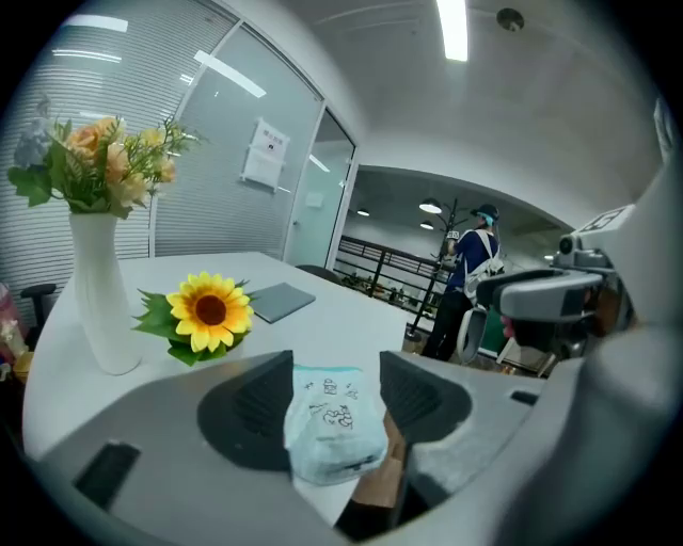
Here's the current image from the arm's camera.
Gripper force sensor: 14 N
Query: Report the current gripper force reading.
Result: The gripper force reading is 14 N.
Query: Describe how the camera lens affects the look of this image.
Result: The wide-angle fisheye lens bends straight lines and leaves the corners dark.
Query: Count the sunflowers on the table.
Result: There is one sunflower on the table.
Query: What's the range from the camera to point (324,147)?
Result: Approximately 169.8 cm.
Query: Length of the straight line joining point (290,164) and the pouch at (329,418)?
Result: Approximately 159.0 cm.
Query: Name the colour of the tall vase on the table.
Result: White
